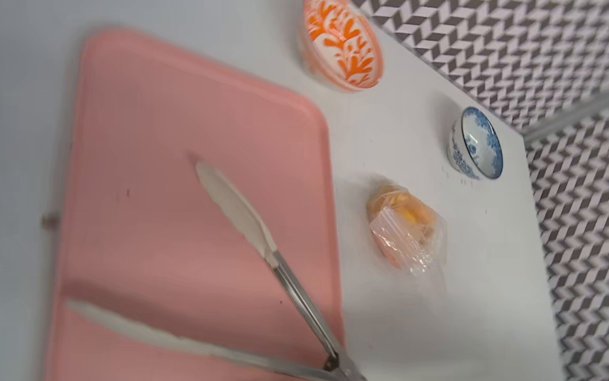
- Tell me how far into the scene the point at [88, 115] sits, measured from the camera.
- 30.8 cm
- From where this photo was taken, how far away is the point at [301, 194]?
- 39.7 cm
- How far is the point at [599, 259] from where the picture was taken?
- 61.5 cm
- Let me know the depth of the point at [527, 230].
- 69.7 cm
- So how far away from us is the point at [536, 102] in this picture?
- 71.1 cm
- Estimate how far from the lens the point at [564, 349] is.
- 63.7 cm
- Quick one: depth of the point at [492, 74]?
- 66.3 cm
